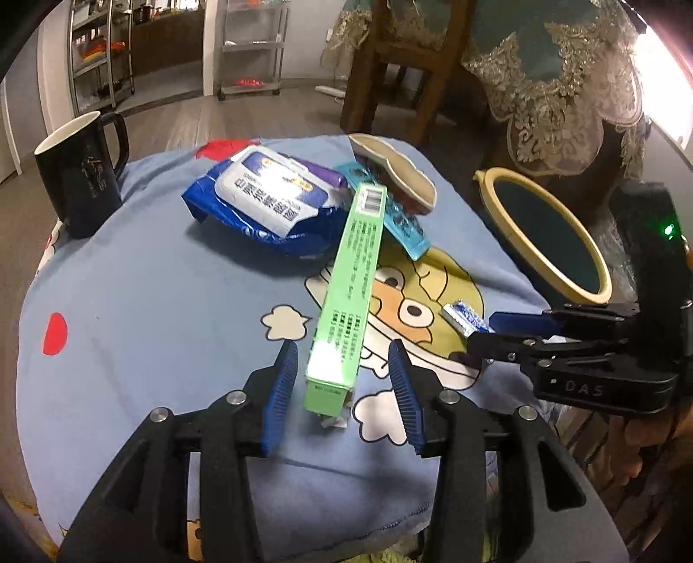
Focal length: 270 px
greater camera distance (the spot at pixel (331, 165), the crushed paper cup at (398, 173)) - the spot at pixel (331, 165)
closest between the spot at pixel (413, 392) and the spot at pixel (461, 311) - the spot at pixel (413, 392)
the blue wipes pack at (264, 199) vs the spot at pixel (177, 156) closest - the blue wipes pack at (264, 199)
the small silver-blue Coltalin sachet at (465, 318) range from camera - 18.9 centimetres
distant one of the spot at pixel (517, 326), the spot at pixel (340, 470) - the spot at pixel (517, 326)
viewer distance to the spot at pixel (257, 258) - 20.3 centimetres
